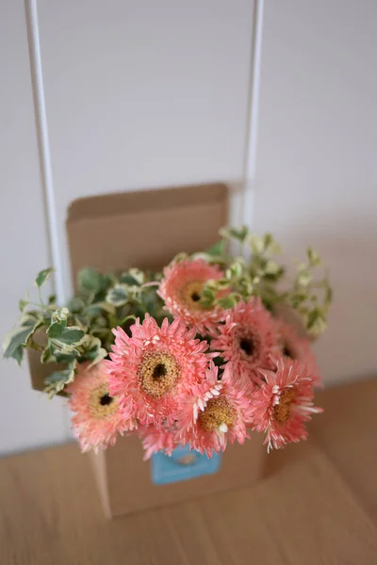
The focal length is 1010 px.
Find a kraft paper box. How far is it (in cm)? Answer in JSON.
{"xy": [151, 249], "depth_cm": 107.1}
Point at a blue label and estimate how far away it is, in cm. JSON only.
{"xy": [182, 465], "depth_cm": 102.8}
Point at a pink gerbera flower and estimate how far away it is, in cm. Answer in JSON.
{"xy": [155, 369], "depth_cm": 87.9}
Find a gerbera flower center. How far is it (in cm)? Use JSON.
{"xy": [158, 373], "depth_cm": 88.2}
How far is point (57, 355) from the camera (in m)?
0.949
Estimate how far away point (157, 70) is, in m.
0.984
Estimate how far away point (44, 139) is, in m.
0.983
